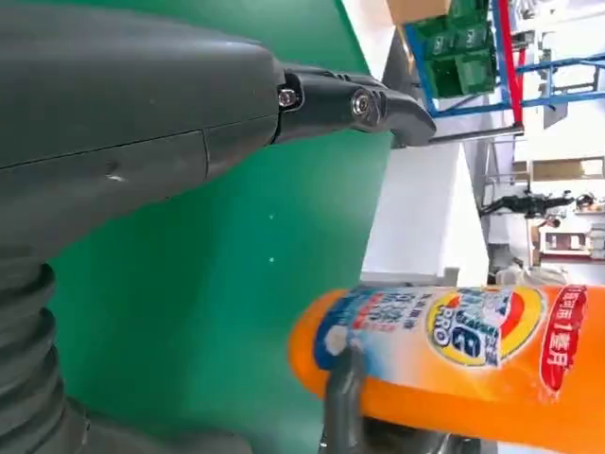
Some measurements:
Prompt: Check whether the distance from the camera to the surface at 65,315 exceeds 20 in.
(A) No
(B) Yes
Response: (A)

